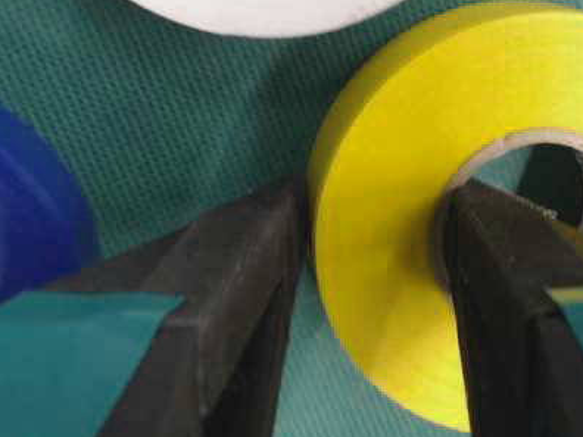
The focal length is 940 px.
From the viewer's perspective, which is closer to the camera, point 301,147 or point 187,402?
point 187,402

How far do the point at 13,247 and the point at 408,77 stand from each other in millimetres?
64

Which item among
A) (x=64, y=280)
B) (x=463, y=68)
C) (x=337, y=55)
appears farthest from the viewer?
(x=337, y=55)

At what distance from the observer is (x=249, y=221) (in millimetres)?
135

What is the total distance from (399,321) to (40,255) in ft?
0.184

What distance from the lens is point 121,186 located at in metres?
0.162

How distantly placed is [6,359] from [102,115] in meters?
0.079

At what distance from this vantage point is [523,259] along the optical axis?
0.367 ft

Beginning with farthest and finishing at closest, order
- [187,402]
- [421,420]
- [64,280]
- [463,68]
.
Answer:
1. [421,420]
2. [463,68]
3. [64,280]
4. [187,402]

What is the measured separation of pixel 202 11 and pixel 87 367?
68 millimetres

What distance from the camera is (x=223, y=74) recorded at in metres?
0.157

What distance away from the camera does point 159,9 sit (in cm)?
13.5

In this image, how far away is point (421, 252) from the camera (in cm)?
14.4

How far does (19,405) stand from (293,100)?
3.60 inches

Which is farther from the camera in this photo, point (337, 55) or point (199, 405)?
point (337, 55)

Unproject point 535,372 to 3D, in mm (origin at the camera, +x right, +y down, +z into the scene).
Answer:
(24, 15, 91)

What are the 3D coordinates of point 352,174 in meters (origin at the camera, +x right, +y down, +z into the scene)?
(0.009, -0.006, 0.138)

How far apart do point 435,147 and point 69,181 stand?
61 millimetres

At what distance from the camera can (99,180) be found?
161mm

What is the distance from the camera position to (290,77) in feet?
0.520

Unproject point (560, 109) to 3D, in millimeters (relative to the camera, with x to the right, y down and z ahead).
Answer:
(40, -16, 136)

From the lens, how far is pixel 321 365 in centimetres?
17.9

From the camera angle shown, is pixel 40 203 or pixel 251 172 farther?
pixel 251 172
